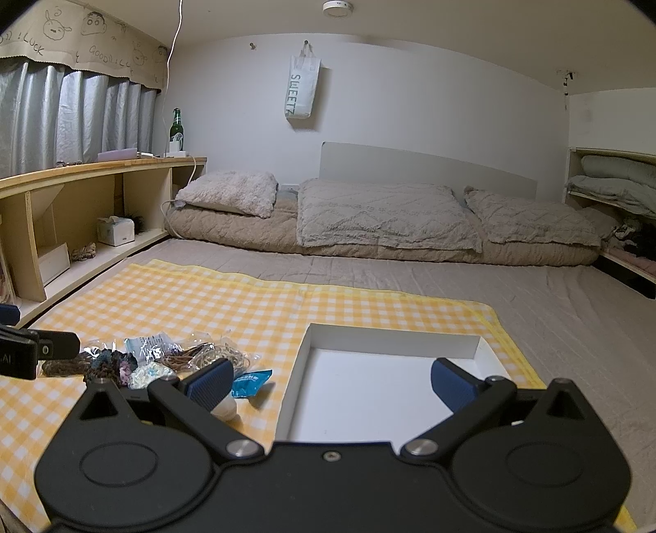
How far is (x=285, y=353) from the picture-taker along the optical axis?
0.509m

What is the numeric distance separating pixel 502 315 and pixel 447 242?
433mm

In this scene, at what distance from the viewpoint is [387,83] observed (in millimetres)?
1163

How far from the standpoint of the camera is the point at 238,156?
1.295 meters

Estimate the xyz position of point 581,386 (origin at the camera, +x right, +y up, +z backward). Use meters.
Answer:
(0.464, -0.191, -0.407)

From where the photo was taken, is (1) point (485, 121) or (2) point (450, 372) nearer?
(2) point (450, 372)

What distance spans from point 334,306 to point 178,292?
37.1 cm

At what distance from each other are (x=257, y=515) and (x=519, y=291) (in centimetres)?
100.3

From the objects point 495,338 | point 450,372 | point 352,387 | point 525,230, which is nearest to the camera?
point 450,372

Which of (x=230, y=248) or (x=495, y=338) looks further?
(x=230, y=248)

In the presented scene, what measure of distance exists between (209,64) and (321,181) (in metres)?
0.856

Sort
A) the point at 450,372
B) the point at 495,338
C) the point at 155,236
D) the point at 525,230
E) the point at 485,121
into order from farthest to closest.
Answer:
1. the point at 485,121
2. the point at 525,230
3. the point at 155,236
4. the point at 495,338
5. the point at 450,372

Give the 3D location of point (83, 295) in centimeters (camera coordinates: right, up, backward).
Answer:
(-58.8, -2.5, -53.5)

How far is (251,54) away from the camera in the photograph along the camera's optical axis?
109.3 cm

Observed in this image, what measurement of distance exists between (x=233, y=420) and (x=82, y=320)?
0.408 m

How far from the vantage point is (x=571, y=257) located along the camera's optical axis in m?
1.060

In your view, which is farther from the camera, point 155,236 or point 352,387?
point 155,236

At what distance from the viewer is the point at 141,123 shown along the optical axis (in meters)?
1.092

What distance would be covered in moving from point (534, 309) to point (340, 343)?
1.927ft

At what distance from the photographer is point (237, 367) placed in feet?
1.382

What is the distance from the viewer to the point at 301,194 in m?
1.184

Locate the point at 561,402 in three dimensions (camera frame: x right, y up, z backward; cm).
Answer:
(6.9, -3.6, -6.9)

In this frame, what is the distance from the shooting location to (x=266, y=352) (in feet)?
1.670
